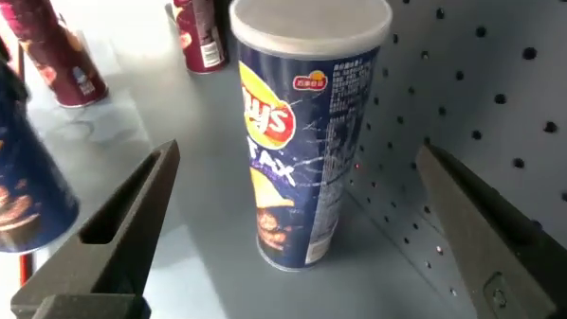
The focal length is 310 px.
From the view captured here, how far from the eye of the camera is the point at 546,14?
13.0 centimetres

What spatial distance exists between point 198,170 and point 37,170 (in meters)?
0.157

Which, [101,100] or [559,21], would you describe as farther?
[101,100]

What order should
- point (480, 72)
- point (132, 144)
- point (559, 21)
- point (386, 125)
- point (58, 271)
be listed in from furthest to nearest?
point (132, 144), point (386, 125), point (480, 72), point (559, 21), point (58, 271)

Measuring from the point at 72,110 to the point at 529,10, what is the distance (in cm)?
46.6

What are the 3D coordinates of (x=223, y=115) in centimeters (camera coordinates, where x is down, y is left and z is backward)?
(-5.5, 7.6, -39.2)

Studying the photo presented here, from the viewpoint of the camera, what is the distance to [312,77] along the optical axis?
0.412 feet

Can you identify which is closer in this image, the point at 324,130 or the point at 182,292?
the point at 324,130

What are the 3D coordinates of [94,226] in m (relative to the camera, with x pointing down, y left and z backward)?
(0.018, 0.050, -0.080)

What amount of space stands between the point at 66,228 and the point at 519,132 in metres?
0.295

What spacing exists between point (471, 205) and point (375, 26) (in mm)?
75

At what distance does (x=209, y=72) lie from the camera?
44.8cm

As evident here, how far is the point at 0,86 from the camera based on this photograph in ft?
0.523

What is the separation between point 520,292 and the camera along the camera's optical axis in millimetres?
71

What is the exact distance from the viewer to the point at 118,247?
7.5 centimetres

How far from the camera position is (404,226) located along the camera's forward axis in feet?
0.855

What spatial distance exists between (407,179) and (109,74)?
0.436 meters

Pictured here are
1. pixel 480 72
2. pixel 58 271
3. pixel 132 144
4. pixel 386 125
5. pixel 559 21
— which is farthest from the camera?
pixel 132 144

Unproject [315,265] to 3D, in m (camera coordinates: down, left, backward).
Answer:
(0.092, -0.027, -0.268)

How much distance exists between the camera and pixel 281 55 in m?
0.122

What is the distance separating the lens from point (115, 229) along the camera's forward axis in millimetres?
84

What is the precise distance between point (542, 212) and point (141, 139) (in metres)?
0.368

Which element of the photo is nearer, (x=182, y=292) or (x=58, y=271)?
(x=58, y=271)
